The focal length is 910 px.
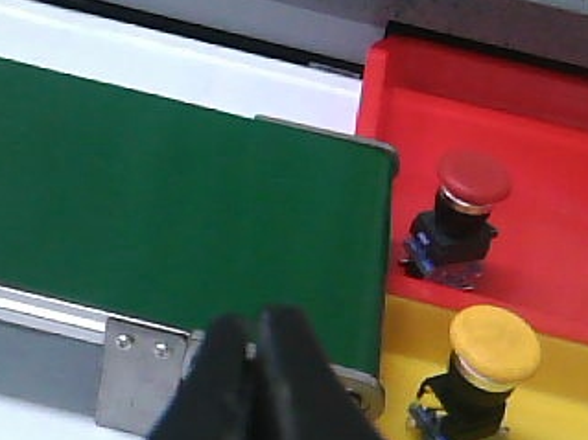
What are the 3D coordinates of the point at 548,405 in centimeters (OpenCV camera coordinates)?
(12.4, 9.0, 46.4)

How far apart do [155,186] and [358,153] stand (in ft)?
0.36

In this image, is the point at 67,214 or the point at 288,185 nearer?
the point at 67,214

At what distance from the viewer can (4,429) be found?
39.6 cm

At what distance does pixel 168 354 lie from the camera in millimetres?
369

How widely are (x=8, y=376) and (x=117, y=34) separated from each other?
0.30 m

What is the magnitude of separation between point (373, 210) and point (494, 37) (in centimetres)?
22.2

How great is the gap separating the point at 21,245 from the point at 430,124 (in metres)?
0.33

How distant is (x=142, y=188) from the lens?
0.42 meters

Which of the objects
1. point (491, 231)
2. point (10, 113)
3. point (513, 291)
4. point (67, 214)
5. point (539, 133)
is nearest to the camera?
point (67, 214)

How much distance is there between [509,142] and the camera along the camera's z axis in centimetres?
62.4

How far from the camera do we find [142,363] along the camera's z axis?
1.228ft

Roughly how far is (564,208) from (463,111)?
0.342 feet

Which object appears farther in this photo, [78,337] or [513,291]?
[513,291]

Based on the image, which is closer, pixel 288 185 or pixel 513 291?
pixel 288 185

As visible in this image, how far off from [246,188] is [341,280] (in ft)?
0.22

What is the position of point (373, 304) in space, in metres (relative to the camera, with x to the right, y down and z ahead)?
(0.034, 0.036, 0.398)

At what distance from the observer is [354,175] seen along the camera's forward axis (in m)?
0.46

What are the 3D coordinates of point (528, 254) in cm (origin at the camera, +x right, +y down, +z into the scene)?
(13.7, 2.0, 54.4)

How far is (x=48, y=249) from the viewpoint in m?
0.38

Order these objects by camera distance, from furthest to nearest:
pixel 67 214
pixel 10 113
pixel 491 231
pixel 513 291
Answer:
pixel 513 291
pixel 491 231
pixel 10 113
pixel 67 214

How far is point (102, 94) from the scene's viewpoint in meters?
0.46

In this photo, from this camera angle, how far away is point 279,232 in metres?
0.42
